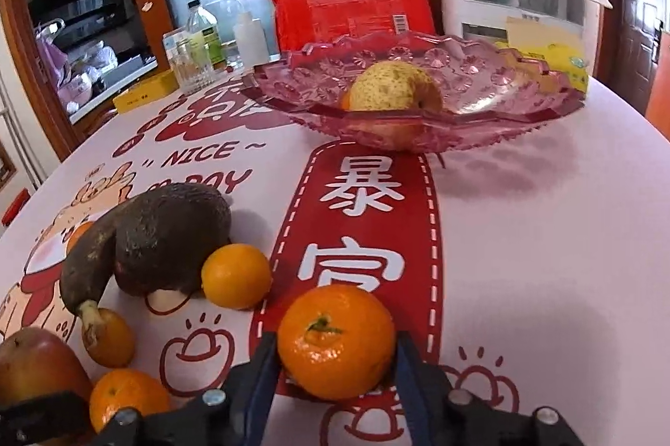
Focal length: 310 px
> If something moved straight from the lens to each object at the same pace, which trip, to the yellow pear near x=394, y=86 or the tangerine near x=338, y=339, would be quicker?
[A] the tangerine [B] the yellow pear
A
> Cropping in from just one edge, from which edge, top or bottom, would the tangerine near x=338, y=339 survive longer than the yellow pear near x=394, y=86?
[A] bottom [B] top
B
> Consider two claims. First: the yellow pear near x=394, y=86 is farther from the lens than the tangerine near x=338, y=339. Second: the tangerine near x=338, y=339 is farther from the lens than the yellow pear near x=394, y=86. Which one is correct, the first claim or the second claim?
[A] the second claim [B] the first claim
B
